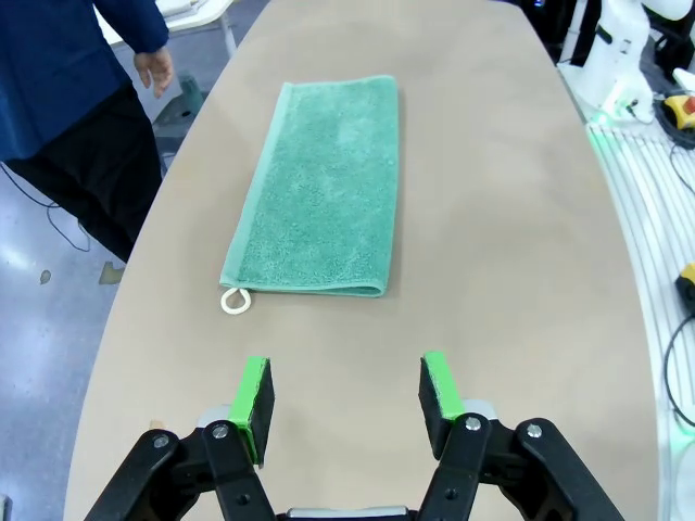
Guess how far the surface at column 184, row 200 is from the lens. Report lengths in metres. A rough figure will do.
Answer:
Roughly 0.47 metres.
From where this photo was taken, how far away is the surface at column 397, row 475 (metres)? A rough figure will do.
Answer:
Roughly 0.30 metres.
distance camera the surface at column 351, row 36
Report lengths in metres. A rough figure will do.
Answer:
The surface at column 351, row 36 sits about 0.65 metres away.
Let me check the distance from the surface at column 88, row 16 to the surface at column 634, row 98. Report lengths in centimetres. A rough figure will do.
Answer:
That's roughly 112 centimetres.
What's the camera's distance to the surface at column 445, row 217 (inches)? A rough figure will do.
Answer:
I'd say 17 inches.
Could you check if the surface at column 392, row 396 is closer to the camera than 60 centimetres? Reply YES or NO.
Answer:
YES
